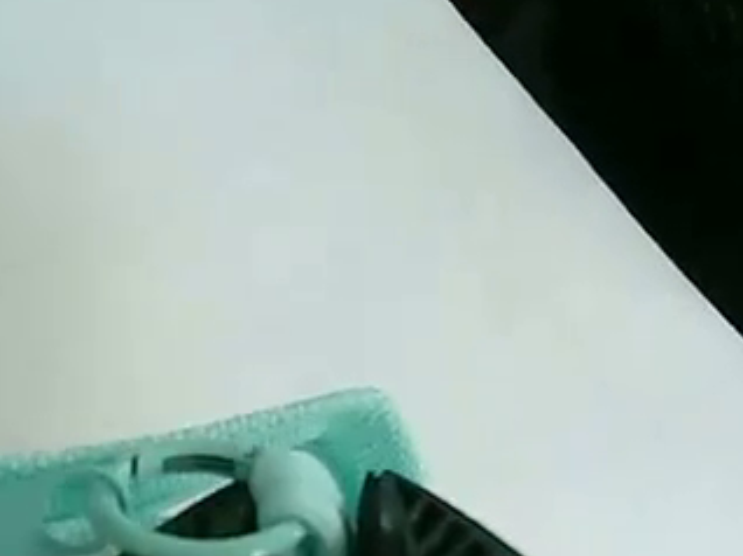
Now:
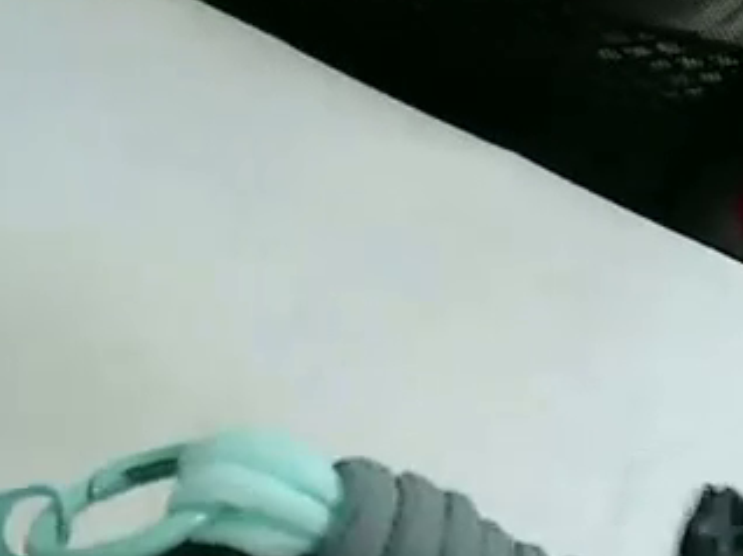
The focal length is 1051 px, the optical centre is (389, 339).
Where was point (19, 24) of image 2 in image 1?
[359, 48]
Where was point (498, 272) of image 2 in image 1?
[691, 436]
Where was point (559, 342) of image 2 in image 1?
[723, 522]
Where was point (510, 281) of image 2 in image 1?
[698, 448]
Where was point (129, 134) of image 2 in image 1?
[418, 183]
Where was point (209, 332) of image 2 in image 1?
[428, 390]
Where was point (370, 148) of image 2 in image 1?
[617, 277]
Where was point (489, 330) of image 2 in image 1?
[666, 486]
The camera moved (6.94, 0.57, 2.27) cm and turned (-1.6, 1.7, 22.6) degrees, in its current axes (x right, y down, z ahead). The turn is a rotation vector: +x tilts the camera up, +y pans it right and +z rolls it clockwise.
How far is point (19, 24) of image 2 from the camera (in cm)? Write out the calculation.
Same point in image 1: (359, 48)
Lens distortion: small
Without the rotation = (359, 48) rotated by (1.6, -1.7, -22.6) degrees = (212, 56)
Shift in x = 212 - 19 = 193 px
Pixels from centre = 212 - 389 = -177 px
Depth = (focal length · move right - pixels from centre · move ahead) / shift = (1051 · 6.94 - (-177) · 2.27) / 193 = (7293.94 - (-401.79)) / 193 = 7695.73 / 193 = 39.9 cm
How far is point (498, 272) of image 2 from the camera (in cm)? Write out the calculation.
Same point in image 1: (691, 436)
Lens distortion: small
Without the rotation = (691, 436) rotated by (1.6, -1.7, -22.6) degrees = (666, 290)
Shift in x = 666 - 498 = 168 px
Pixels from centre = 666 - 389 = 277 px
Depth = (focal length · move right - pixels from centre · move ahead) / shift = (1051 · 6.94 - 277 · 2.27) / 168 = (7293.94 - 628.79) / 168 = 6665.15 / 168 = 39.7 cm
